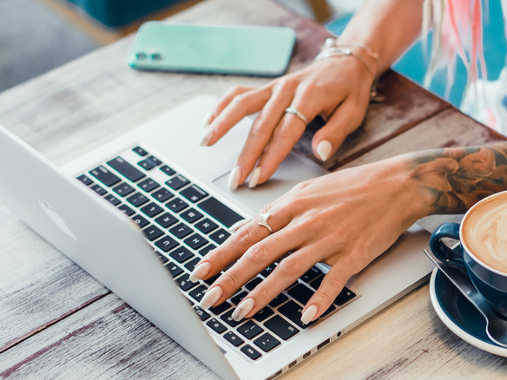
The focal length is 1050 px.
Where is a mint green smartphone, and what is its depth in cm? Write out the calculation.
Position in the image: (213, 49)
Edge pixels: (131, 49), (291, 50)
Size in pixels = √((291 - 131)² + (50 - 49)²) = 160 px
Real size ≈ 16.3 cm
Depth = focal length × real size / size in pixels = 1050 × 16.3 / 160 = 107.0 cm
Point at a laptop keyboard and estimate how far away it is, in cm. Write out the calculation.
Position in the image: (194, 238)
Edge pixels: (108, 160), (296, 334)
Size in pixels = √((296 - 108)² + (334 - 160)²) = 256 px
Real size ≈ 20.6 cm
Depth = focal length × real size / size in pixels = 1050 × 20.6 / 256 = 84.5 cm
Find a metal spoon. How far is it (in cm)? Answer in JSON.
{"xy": [491, 319], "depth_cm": 72.3}
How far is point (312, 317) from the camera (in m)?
0.74
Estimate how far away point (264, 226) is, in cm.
81.5
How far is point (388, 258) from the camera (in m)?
0.81
